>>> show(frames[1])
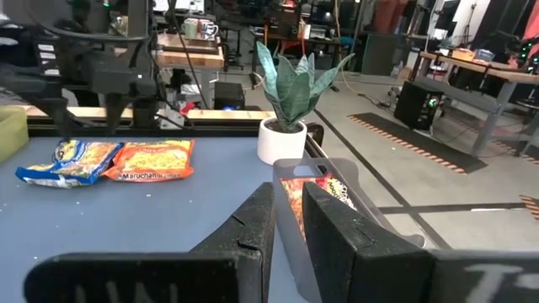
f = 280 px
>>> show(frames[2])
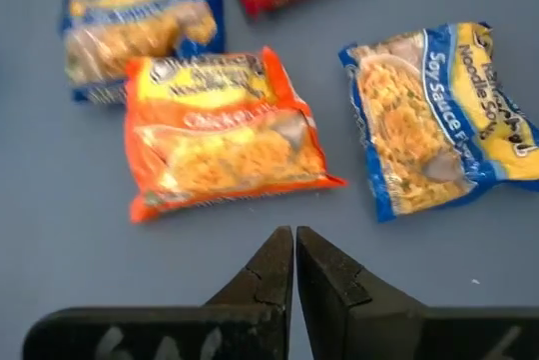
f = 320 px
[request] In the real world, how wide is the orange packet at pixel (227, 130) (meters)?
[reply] Best guess: 0.128 metres.
